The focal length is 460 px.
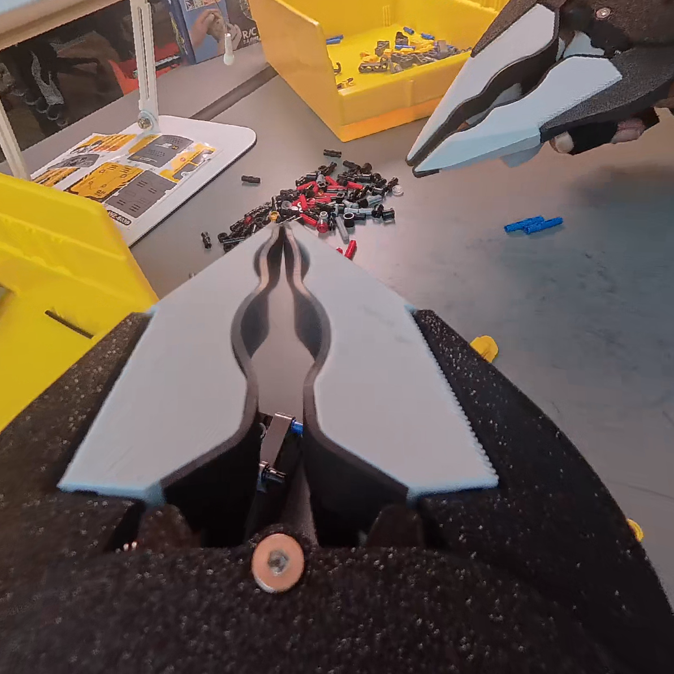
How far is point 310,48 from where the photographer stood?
0.339 meters

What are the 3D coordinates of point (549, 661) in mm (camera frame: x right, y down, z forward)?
(20, 31, 53)

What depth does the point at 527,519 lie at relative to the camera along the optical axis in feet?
0.222

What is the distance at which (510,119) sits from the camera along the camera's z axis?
230 mm

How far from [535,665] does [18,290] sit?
0.345m

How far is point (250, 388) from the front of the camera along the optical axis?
8.0cm

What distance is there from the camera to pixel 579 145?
0.833 feet

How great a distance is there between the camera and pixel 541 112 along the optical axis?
0.225m

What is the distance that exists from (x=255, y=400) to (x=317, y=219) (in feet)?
0.849

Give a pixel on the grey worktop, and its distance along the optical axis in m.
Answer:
(629, 319), 0.248 m

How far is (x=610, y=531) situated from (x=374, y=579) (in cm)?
3.3

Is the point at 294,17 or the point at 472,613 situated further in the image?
the point at 294,17

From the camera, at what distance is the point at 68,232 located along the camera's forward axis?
205 millimetres

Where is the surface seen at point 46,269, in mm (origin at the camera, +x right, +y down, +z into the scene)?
(-170, -41, 241)

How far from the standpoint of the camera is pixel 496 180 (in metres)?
0.333
